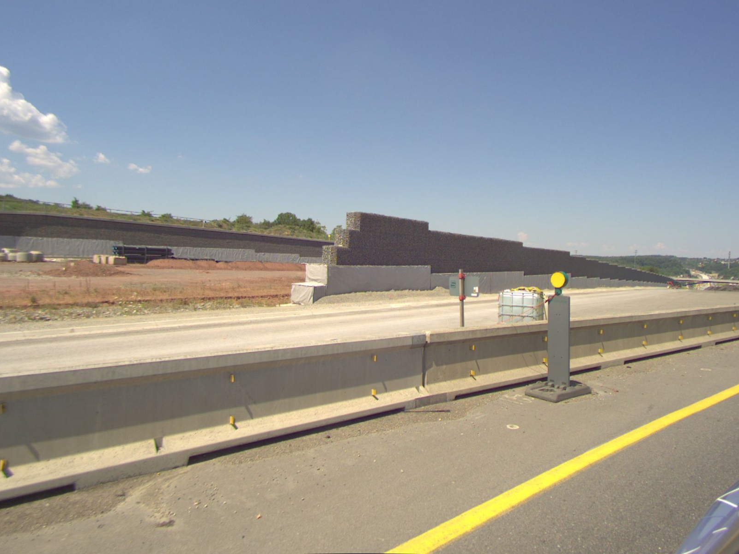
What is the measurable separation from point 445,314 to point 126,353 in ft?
37.4

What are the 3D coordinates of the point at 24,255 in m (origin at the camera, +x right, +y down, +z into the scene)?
(-32.36, -1.97, 42.55)

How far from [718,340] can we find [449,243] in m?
25.6

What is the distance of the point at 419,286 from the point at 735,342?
21.9 m

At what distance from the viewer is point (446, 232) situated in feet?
114

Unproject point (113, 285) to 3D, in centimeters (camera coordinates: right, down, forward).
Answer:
(-1544, 46, 2744)

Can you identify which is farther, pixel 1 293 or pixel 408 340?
pixel 1 293

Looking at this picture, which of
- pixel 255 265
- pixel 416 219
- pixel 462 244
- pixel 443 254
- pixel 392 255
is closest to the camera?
pixel 392 255

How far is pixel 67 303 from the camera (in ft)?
66.4

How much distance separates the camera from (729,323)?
10.5 m

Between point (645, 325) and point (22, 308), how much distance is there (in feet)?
64.5

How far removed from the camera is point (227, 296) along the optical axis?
26.8 metres

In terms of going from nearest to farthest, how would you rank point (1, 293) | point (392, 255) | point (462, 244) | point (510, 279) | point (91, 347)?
point (91, 347) < point (1, 293) < point (392, 255) < point (462, 244) < point (510, 279)

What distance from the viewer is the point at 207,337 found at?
1020 cm

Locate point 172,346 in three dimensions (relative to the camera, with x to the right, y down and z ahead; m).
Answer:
(-3.90, 1.32, 9.04)

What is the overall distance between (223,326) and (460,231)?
27368 mm

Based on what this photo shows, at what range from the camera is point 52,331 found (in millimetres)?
10468

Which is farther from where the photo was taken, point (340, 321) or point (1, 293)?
point (1, 293)

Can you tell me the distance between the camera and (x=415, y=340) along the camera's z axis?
10674 millimetres

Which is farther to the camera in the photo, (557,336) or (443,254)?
(443,254)

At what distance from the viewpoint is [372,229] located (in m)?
27.3

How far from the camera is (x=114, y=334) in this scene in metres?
10.2

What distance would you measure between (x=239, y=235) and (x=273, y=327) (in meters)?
61.0
